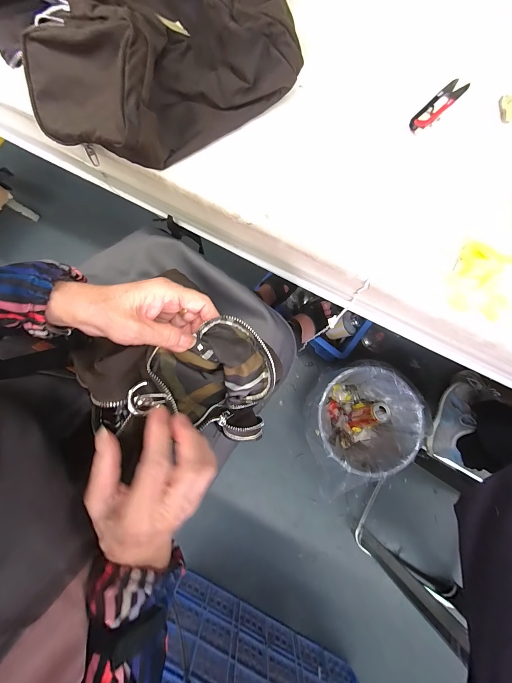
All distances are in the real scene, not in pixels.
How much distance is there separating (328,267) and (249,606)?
0.93 m

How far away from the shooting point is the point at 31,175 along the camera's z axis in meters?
1.02

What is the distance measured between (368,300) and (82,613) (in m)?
0.36

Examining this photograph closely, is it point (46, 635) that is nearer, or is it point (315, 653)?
point (46, 635)

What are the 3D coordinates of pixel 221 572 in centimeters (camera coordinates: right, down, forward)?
(-9.5, 63.4, 83.3)

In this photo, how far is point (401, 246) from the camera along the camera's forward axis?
29.7 cm

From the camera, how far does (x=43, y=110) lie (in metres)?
0.27

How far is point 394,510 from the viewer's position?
86.5 cm

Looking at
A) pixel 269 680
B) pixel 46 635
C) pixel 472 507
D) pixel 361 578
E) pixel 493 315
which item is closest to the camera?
pixel 46 635

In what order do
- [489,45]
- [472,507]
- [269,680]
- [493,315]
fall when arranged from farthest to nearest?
[269,680] > [472,507] > [489,45] > [493,315]

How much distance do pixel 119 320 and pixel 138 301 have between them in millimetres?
21

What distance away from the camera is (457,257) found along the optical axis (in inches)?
10.99

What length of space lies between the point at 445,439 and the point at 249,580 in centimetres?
66.5

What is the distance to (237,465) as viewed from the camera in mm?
928

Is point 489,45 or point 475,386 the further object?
point 475,386

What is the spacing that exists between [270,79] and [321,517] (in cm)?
100.0

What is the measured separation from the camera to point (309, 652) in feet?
2.40

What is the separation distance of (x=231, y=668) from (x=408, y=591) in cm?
40.6

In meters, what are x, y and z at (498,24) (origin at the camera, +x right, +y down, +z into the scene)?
(0.309, -0.406, 0.318)

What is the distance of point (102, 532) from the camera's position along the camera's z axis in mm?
223

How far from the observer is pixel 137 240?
17.09 inches

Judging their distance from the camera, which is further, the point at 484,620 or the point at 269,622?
the point at 269,622

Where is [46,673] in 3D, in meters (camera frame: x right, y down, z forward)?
(-0.122, 0.191, 0.181)
